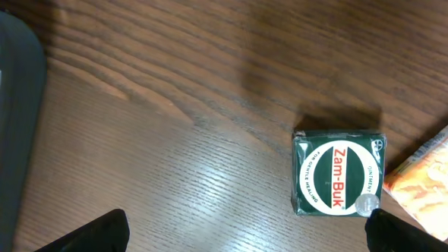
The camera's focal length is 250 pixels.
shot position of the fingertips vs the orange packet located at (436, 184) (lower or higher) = lower
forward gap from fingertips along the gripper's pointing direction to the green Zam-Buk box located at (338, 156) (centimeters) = 8
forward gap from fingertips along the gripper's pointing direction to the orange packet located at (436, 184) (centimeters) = 6
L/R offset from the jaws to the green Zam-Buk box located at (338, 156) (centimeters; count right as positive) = 7
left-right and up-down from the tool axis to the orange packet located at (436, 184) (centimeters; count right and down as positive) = (13, 3)
